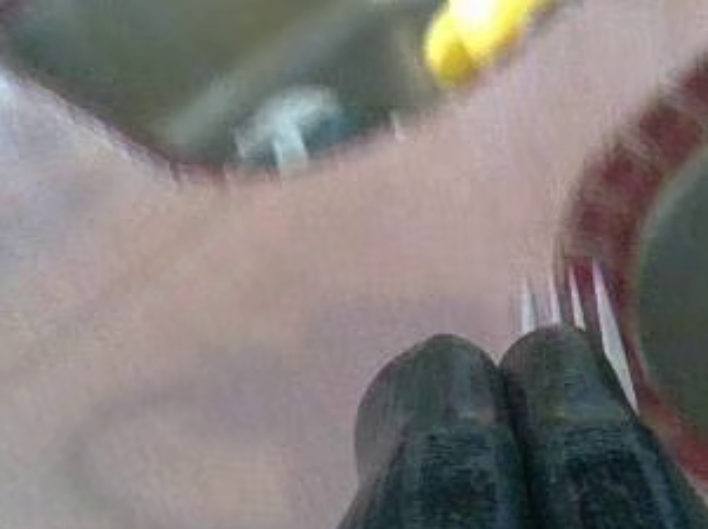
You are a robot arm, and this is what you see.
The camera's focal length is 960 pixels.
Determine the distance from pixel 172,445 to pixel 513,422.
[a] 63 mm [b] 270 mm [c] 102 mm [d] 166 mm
d
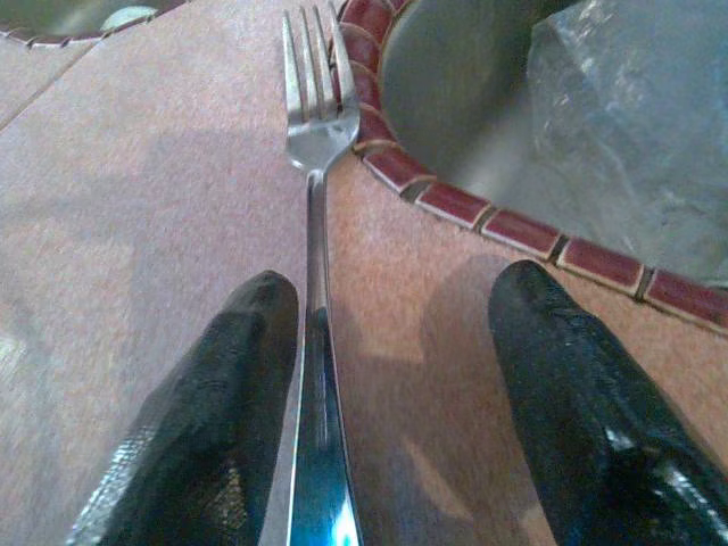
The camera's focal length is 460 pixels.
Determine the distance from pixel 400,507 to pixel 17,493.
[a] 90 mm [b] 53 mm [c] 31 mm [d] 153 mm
a
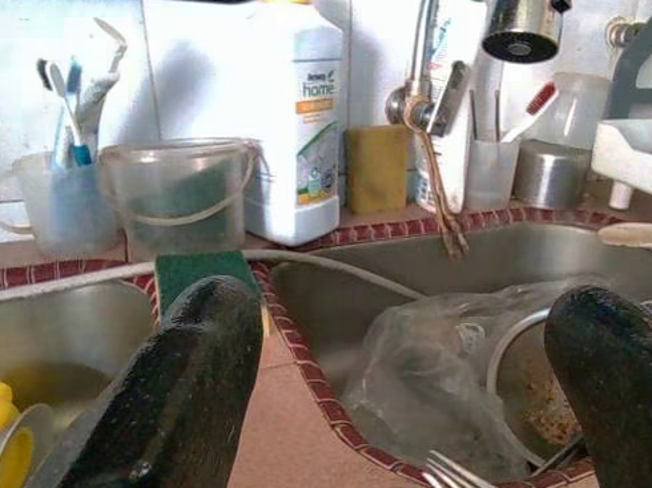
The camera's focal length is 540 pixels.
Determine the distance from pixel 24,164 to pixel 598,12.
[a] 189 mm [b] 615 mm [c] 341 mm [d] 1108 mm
b
